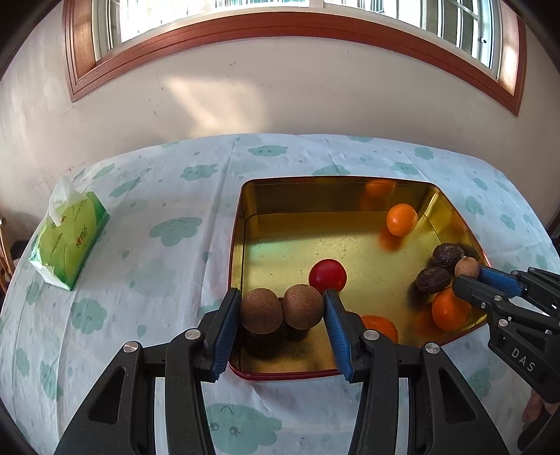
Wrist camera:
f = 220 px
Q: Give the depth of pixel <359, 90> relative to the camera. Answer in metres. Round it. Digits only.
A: 0.41
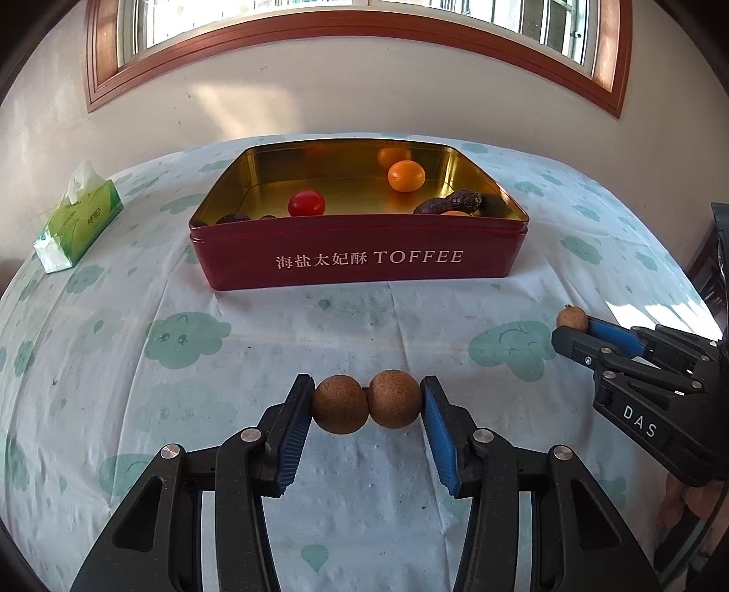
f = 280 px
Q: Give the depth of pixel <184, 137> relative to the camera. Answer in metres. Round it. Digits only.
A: 0.49
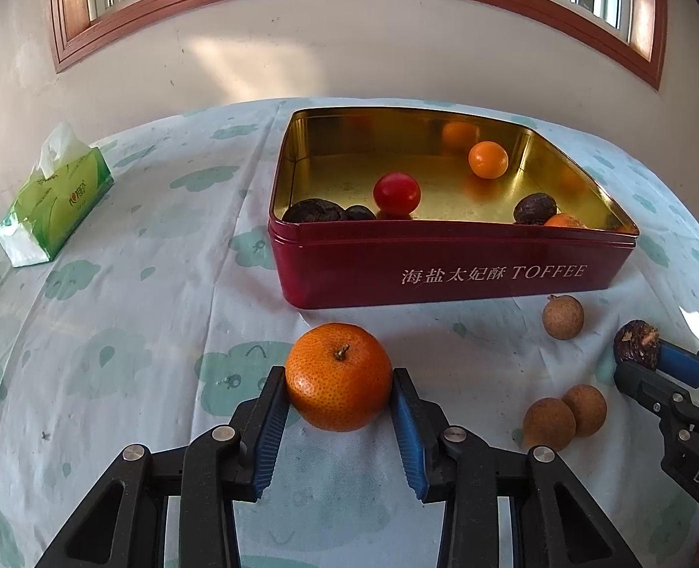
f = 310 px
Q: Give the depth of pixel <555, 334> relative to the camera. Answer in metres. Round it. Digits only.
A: 0.14
